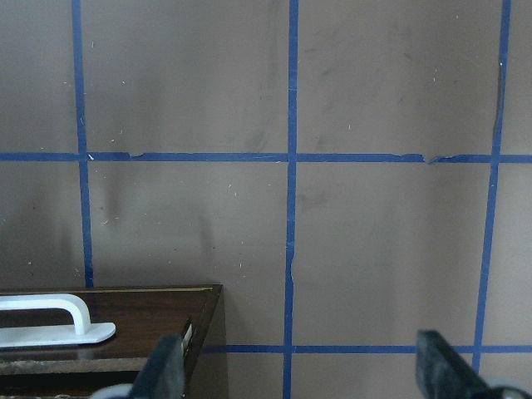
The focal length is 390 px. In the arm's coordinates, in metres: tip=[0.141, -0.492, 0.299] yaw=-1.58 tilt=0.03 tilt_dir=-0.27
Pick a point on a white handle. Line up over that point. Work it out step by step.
White handle: at (69, 302)
Where the gripper would land: (278, 229)
Error right in the image ≈ -0.190 m
Error up in the image ≈ -0.042 m
Image right, in the arm's axes = (cos(yaw), sin(yaw)) = (cos(-1.58), sin(-1.58)) = (-0.009, -1.000)
Image up, in the arm's axes = (-sin(yaw), cos(yaw)) = (1.000, -0.009)
Move = error right × image right + error up × image up = -0.190 × (-0.009, -1.000) + (-0.042) × (1.000, -0.009) = (-0.040, 0.190) m
Goal = tip + move = (0.141, -0.492) + (-0.040, 0.190) = (0.101, -0.302) m
Distance to move = √((-0.040)² + 0.190²) = 0.194 m
Lined up already (within 0.02 m)? 0.194 ≥ 0.02, so no
